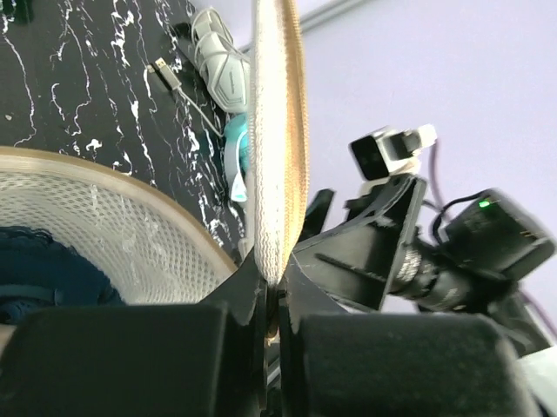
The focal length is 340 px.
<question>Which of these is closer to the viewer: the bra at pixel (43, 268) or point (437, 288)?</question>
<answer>The bra at pixel (43, 268).</answer>
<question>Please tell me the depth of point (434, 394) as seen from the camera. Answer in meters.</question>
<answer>0.030 meters.</answer>
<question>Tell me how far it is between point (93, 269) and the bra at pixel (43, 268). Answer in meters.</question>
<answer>0.031 meters.</answer>
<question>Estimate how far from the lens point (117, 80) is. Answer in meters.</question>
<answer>0.417 meters.</answer>
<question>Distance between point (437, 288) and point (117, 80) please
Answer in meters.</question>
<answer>0.426 meters.</answer>
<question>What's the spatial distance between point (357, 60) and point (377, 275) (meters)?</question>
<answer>0.720 meters.</answer>
